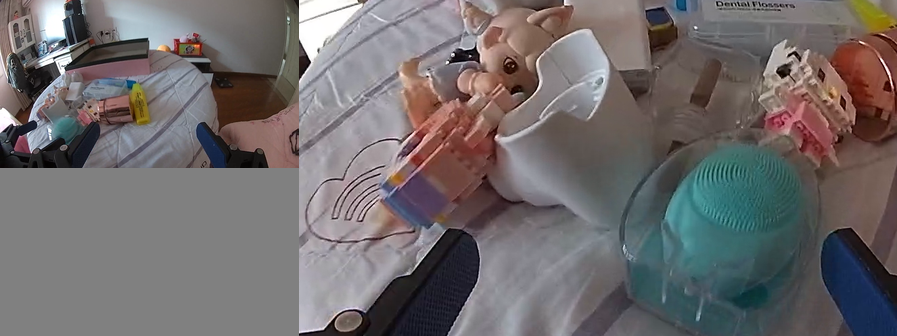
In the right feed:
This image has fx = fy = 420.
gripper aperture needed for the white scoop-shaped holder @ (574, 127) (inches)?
Best guess: 2.0 in.
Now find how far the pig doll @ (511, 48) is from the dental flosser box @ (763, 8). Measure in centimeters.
12.1 cm
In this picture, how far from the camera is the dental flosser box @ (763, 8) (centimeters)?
Looks like 19.6 cm.
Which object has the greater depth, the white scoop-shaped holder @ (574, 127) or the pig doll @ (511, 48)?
It would be the pig doll.
